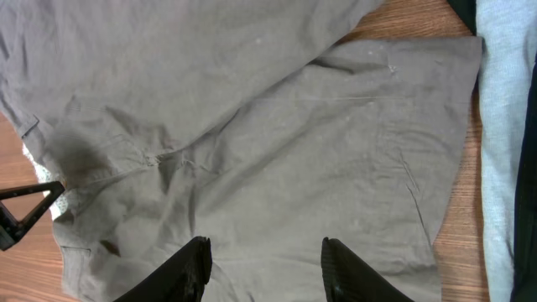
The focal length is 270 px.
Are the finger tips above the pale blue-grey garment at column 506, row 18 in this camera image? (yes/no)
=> No
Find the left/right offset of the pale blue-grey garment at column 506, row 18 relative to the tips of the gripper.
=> Right 15.2 cm
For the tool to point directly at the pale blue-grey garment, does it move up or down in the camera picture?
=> Up
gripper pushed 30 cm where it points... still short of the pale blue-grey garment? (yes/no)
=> No
